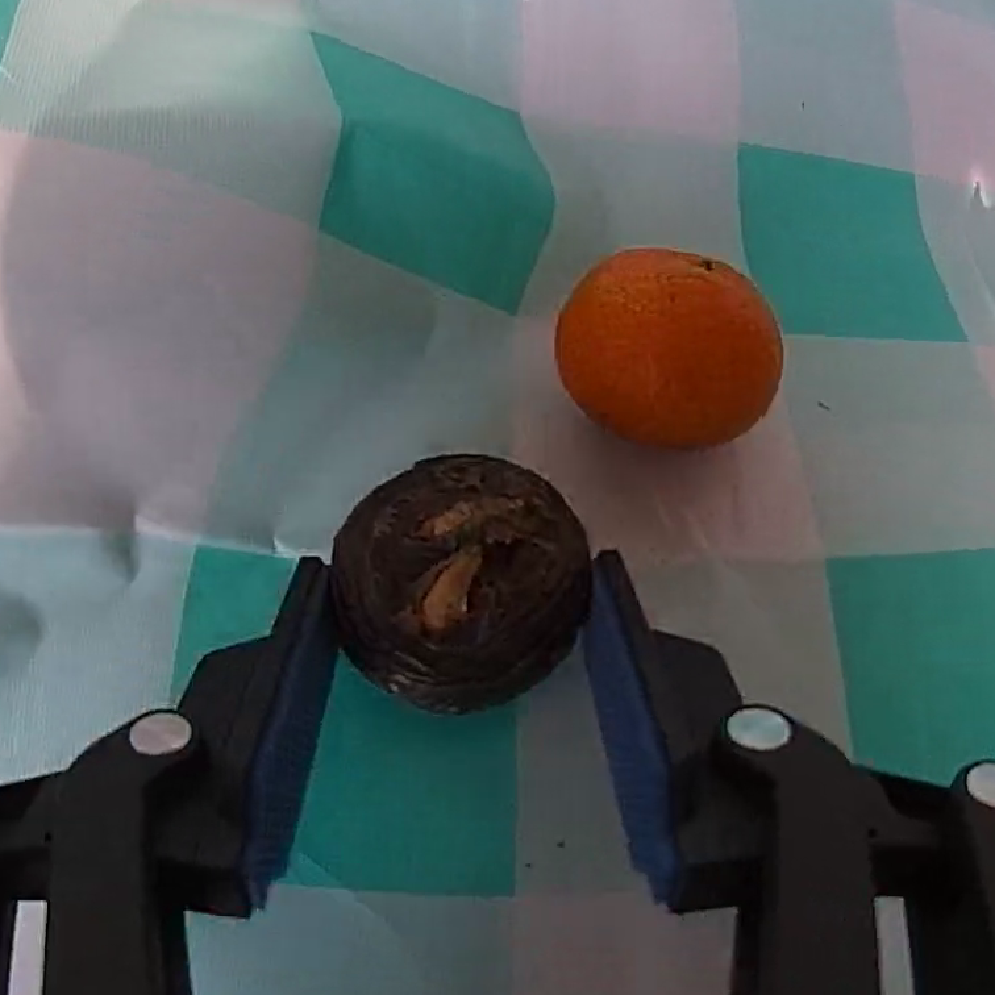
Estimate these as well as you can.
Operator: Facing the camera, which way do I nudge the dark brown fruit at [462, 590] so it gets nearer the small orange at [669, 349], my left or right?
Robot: left
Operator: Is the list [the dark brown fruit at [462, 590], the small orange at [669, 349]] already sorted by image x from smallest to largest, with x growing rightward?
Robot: yes
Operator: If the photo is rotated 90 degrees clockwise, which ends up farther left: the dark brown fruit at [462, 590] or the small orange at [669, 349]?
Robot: the dark brown fruit
